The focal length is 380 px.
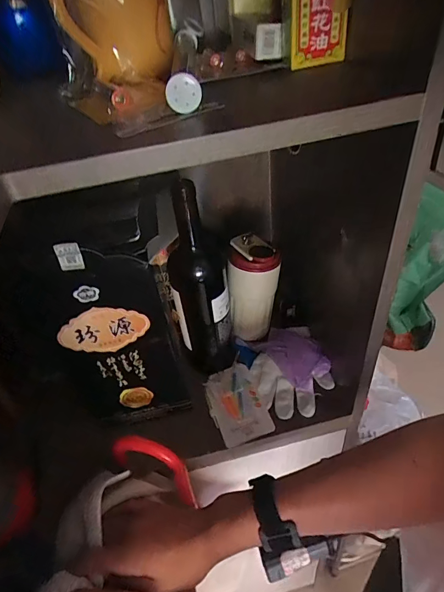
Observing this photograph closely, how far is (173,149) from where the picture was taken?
9.38 inches

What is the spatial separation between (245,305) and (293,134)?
345 mm

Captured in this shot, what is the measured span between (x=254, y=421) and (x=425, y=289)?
0.914 feet

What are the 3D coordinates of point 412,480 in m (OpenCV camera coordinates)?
(0.163, 0.157, 0.327)

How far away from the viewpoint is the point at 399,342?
0.43 metres

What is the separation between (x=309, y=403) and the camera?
0.53m

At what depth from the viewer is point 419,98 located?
0.26m

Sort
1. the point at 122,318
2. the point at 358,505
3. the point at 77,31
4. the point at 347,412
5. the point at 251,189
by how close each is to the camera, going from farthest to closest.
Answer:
1. the point at 251,189
2. the point at 347,412
3. the point at 122,318
4. the point at 358,505
5. the point at 77,31

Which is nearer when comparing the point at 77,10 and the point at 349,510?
the point at 77,10

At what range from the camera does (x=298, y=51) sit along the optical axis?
1.050 ft

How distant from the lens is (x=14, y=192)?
0.23 metres

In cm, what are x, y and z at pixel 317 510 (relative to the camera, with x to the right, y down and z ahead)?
(8.6, 19.4, 34.7)

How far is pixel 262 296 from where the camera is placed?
0.56 metres

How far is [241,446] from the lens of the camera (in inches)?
19.80

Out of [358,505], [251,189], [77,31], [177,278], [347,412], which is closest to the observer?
[77,31]

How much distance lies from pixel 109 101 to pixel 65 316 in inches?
12.33

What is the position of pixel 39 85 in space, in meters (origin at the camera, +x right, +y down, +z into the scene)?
(-0.193, -0.223, 0.407)

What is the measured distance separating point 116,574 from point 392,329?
0.38m

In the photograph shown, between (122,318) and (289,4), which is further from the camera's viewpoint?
(122,318)

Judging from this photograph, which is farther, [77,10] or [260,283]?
[260,283]

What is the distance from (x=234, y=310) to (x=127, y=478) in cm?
26.6

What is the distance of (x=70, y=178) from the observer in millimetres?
236

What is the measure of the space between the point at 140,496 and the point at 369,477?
0.26 meters
